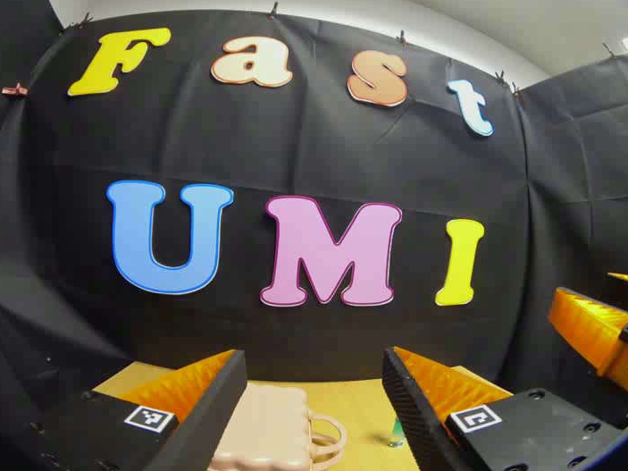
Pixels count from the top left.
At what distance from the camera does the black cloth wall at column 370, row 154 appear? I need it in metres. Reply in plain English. The black cloth wall at column 370, row 154 is at a depth of 0.734 metres.
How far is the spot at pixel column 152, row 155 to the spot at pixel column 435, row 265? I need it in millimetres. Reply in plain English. distance from the spot at pixel column 152, row 155 to the spot at pixel column 435, row 265 is roughly 831 millimetres
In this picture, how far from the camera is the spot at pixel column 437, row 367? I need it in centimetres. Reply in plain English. Measured from the camera, the spot at pixel column 437, row 367 is 11.5 centimetres away.
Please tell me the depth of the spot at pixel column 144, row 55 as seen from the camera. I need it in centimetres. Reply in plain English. From the lens, the spot at pixel column 144, row 55 is about 61.2 centimetres away.
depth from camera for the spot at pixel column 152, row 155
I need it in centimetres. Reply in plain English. The distance from the camera to the spot at pixel column 152, row 155 is 62.2 centimetres.
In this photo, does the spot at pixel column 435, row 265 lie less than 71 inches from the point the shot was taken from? Yes.
